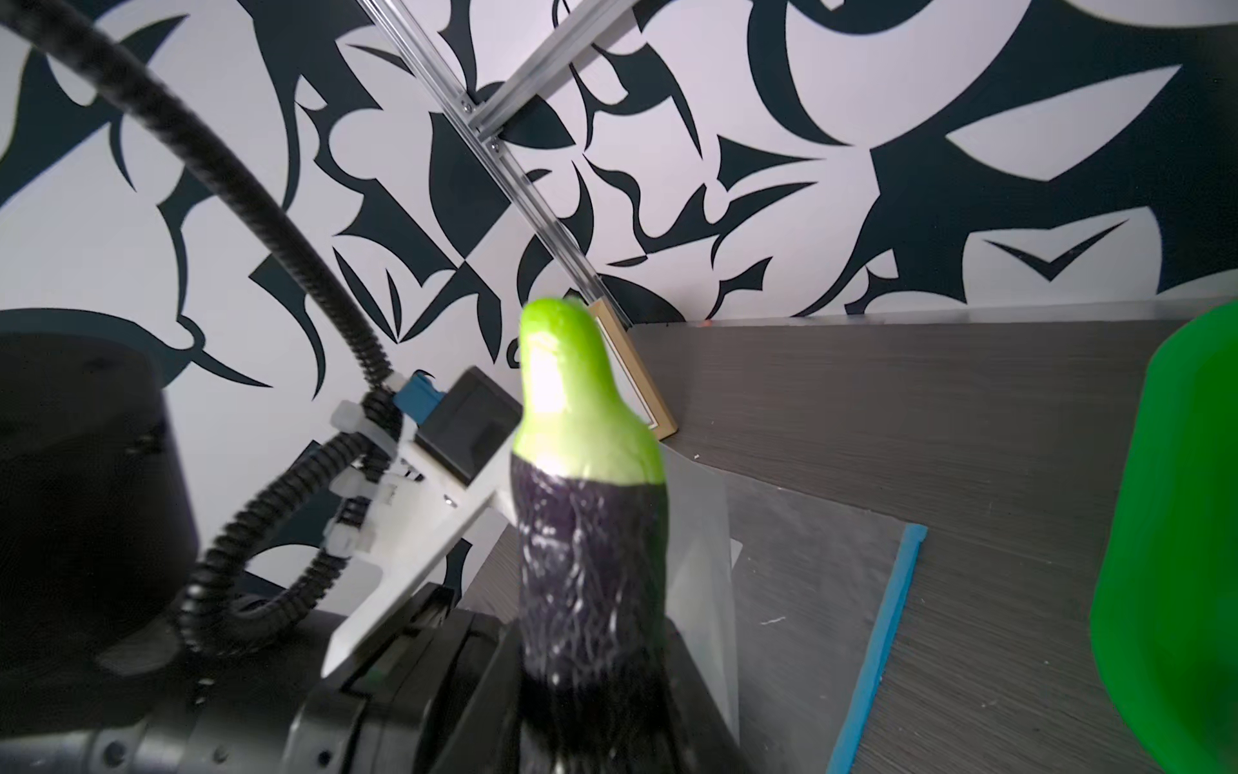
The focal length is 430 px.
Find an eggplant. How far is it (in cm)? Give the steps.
Pixel: (589, 536)
Edges: (520, 540), (667, 532)
Span in the image = √((667 - 520)² + (540 - 532)²) = 147 px
Real span ≈ 2.4 cm
Depth = focal length · real span / span in the image = 430 · 2.4 / 147 = 7.0 cm
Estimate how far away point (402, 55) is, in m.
0.597
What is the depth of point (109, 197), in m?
0.451
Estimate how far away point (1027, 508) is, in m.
0.320
